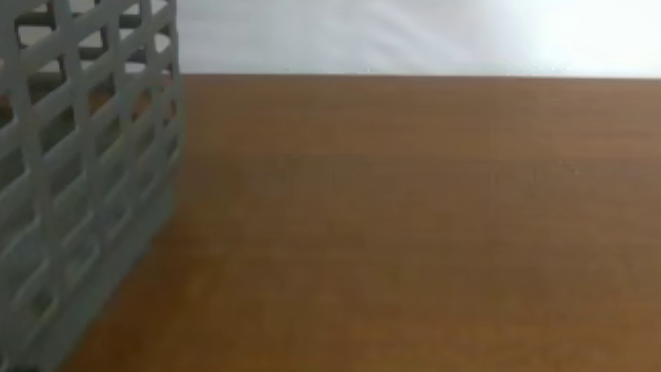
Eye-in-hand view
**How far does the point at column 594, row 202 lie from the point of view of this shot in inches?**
17.0

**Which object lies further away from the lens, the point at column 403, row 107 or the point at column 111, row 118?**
point at column 403, row 107

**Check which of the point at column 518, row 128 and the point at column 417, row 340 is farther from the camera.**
point at column 518, row 128

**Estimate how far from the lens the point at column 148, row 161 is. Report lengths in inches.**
15.1

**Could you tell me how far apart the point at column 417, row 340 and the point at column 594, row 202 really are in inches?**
6.8

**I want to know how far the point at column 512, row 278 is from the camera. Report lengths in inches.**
14.7

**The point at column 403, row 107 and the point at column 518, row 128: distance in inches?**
3.9

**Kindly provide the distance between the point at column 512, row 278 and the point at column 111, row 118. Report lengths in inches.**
9.0

